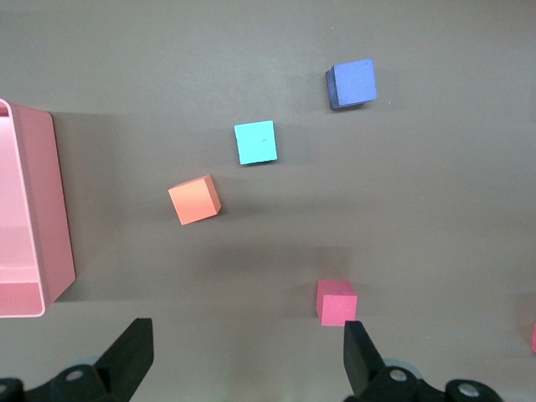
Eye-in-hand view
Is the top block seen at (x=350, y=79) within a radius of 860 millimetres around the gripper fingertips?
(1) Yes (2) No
1
